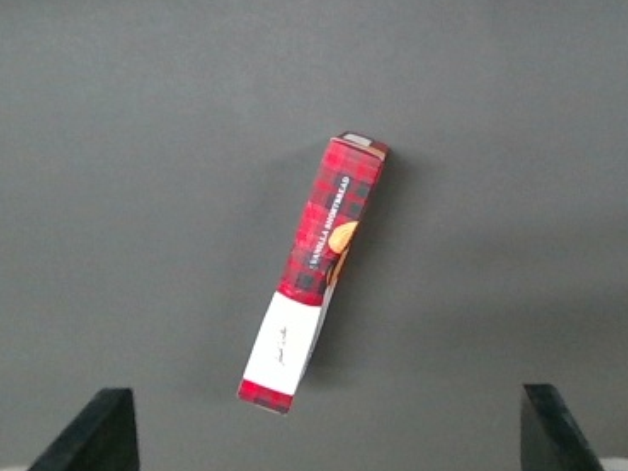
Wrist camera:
[request] distance from camera to the spot at pixel <332, 94>?
A) 54.1 cm B) 77.5 cm
[reply] A
[request] distance from camera to the spot at pixel <553, 410>?
A) 6.0 cm B) 8.6 cm C) 4.1 cm D) 12.5 cm
[reply] D
[request] distance from camera to the spot at pixel <176, 395>?
A) 381.0 cm B) 61.2 cm C) 112.6 cm D) 207.1 cm
[reply] B
[request] distance from camera to the spot at pixel <57, 155>?
A) 30.5 cm B) 58.1 cm C) 110.4 cm D) 16.0 cm
[reply] B
[request] distance from camera to the spot at pixel <397, 58>?
A) 16.9 cm B) 52.8 cm C) 29.9 cm D) 9.6 cm
[reply] B
[request] distance from camera to the spot at pixel <169, 73>?
A) 22.3 cm B) 35.1 cm C) 87.6 cm D) 55.5 cm
[reply] D
[request] How far off is the spot at pixel <332, 94> from the spot at pixel <397, 58>?
A) 10.6 cm B) 3.5 cm C) 2.0 cm D) 6.1 cm
[reply] D
[request] What distance separates the spot at pixel <235, 53> from the camera?
A) 54.5 cm B) 79.1 cm C) 25.8 cm D) 37.5 cm
[reply] A
